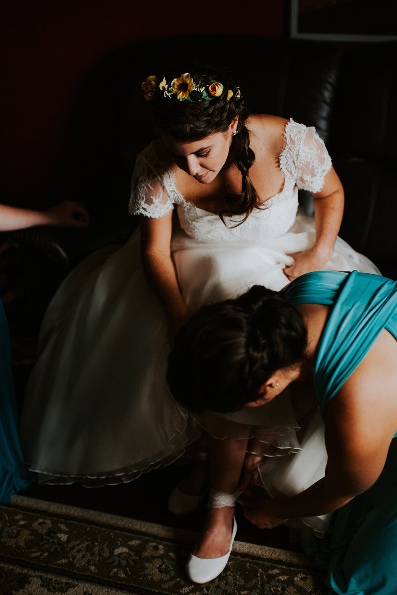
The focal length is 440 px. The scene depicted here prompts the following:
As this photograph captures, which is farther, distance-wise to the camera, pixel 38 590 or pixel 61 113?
pixel 61 113

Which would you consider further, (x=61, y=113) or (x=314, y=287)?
(x=61, y=113)

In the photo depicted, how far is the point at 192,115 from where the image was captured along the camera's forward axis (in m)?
1.12

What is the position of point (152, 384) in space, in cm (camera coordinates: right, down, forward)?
(-14, 26, 132)

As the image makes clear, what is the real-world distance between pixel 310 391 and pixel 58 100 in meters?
1.91

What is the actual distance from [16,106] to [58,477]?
1849 millimetres

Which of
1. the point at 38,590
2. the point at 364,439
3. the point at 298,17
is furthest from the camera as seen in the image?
the point at 298,17

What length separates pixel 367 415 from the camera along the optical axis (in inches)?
33.5

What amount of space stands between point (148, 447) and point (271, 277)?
0.64 metres

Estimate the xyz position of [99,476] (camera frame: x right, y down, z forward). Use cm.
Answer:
(-31, 57, 139)

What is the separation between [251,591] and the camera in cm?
121

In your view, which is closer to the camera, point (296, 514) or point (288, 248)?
point (296, 514)

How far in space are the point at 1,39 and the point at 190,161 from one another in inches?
62.7

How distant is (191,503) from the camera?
4.74ft

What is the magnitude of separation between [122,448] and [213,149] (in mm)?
932

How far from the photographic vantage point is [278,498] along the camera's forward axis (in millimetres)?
1273

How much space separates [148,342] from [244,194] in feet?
1.82

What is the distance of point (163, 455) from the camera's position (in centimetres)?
132

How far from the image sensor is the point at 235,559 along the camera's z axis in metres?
1.30

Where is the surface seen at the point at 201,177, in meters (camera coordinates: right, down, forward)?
(0.01, -0.34, 1.26)

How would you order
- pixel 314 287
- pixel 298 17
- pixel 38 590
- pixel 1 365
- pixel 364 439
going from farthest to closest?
pixel 298 17 → pixel 1 365 → pixel 38 590 → pixel 314 287 → pixel 364 439

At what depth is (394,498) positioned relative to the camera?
3.52ft

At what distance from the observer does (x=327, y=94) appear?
1786mm
